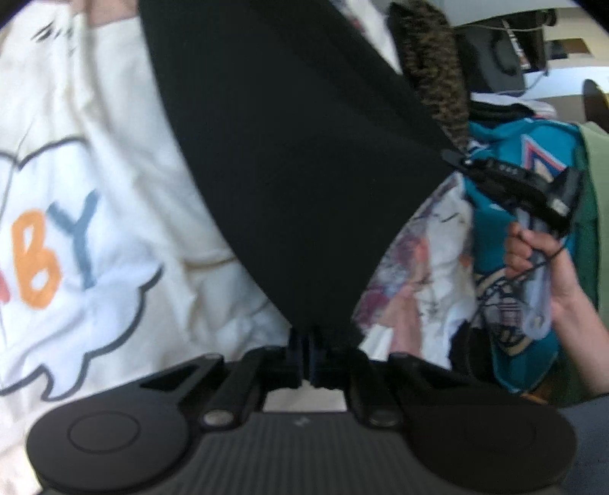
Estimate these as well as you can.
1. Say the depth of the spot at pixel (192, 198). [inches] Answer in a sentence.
The spot at pixel (192, 198) sits 6.1 in from the camera.
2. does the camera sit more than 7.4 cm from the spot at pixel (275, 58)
yes
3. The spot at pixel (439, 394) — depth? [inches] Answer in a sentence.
The z-distance from the camera to the spot at pixel (439, 394) is 2.7 in.
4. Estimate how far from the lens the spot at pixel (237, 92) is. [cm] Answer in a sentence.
The camera is separated from the spot at pixel (237, 92) by 15.8 cm.
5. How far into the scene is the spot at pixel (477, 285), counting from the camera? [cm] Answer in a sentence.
The range from the camera to the spot at pixel (477, 285) is 43.7 cm.
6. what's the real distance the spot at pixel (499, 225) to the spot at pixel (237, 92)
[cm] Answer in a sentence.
The distance from the spot at pixel (499, 225) to the spot at pixel (237, 92) is 45.4 cm.
